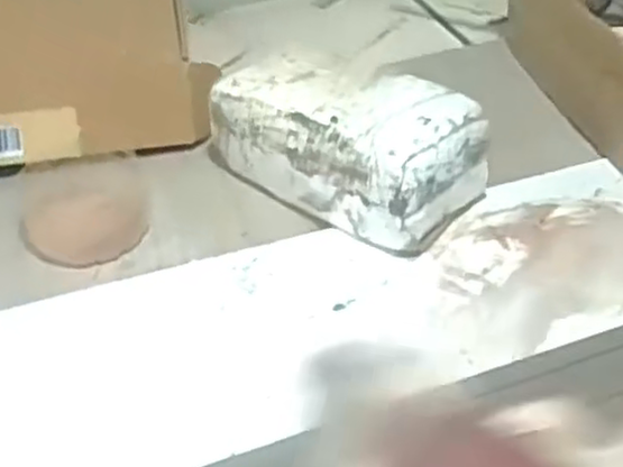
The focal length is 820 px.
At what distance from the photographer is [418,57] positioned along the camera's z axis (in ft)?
3.34

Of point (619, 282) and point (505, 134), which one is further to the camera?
point (505, 134)

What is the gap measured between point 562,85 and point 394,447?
1.880ft

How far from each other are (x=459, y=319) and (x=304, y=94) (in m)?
0.24

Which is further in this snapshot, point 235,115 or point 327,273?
point 235,115

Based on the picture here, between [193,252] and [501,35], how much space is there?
55.4cm

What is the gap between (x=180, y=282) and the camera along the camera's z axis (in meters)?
0.69

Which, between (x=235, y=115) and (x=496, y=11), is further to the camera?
(x=496, y=11)

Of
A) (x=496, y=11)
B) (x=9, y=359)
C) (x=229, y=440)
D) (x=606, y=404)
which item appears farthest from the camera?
(x=496, y=11)

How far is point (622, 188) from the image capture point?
0.76 meters

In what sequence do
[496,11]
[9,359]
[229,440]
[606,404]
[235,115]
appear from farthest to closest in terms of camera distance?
[496,11] → [235,115] → [9,359] → [229,440] → [606,404]

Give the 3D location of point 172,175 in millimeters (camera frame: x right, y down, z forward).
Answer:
(-130, -54, 769)

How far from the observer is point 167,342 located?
2.098 ft

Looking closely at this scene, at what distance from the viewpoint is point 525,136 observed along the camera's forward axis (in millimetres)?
825

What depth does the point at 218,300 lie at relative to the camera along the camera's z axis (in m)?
0.67

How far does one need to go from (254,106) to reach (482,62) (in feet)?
1.25

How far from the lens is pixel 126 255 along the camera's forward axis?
2.366 feet

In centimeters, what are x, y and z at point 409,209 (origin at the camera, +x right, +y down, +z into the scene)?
(7.8, -1.9, 64.8)

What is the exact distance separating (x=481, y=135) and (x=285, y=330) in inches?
8.99

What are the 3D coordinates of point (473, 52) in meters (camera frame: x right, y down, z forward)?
(0.204, -0.229, 1.023)

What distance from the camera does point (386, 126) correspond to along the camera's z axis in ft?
2.15

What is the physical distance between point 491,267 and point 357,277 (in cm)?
11.2

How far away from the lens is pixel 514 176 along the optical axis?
77.1cm
